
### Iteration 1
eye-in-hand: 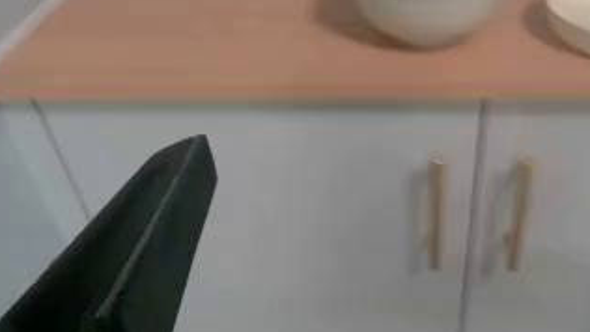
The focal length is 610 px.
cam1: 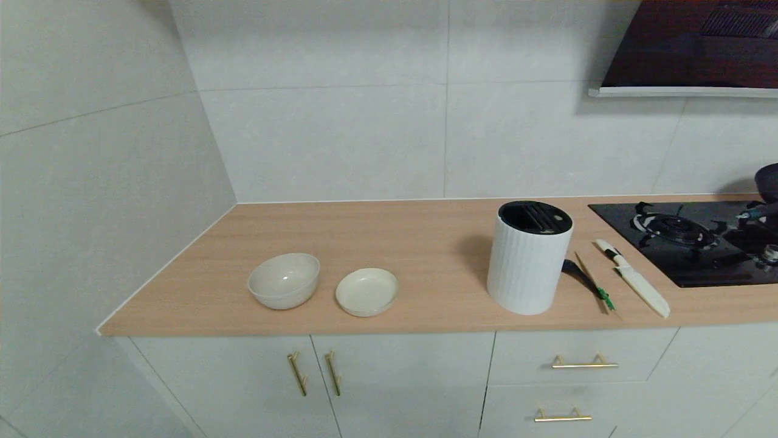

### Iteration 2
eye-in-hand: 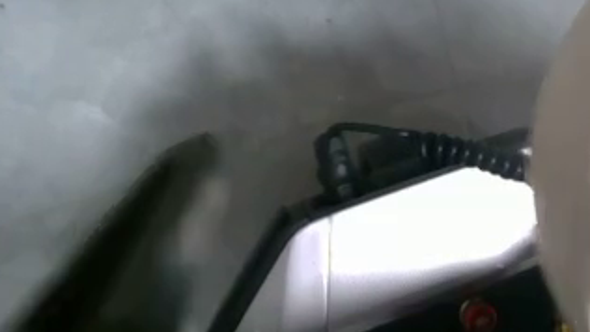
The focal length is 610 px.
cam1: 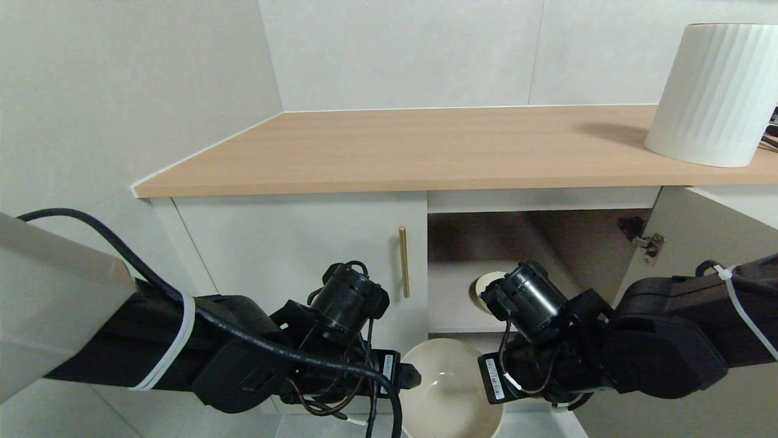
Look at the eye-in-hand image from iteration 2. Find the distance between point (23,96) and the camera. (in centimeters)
About 61.9 cm from the camera.
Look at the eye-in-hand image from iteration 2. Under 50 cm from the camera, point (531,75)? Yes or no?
no
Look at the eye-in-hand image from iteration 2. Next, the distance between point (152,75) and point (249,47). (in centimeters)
I get 9.8 cm.
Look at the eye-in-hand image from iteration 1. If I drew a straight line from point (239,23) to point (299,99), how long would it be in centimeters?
approx 12.4 cm
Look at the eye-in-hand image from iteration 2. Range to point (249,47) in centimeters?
62.7 cm or so.
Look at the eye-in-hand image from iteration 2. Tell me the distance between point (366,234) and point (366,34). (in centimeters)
~27.8 cm
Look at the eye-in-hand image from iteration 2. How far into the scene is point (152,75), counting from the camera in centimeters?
Estimated at 62.6 cm.
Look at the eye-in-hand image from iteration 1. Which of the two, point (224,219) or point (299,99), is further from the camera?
Point (224,219) is the more distant one.
